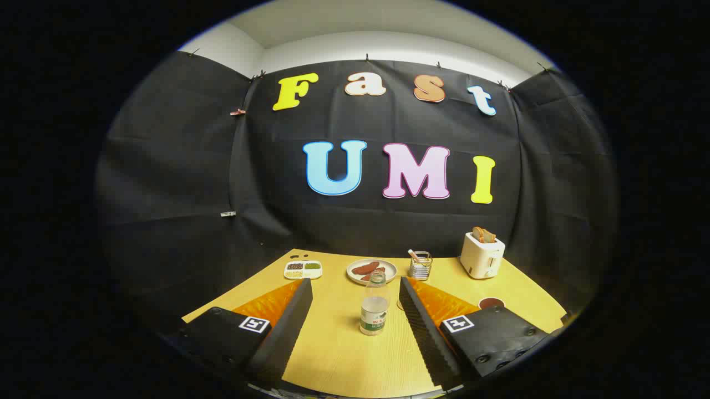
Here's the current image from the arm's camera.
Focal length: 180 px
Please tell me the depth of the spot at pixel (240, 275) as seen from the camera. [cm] 85.9 centimetres.
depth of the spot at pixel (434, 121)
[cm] 84.0 centimetres.
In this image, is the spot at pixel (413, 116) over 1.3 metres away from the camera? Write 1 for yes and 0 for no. 0
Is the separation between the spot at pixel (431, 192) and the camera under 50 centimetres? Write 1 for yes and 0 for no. 0
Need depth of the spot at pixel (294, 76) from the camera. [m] 0.826 metres.
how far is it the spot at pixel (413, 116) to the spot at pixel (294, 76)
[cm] 83.1 centimetres.
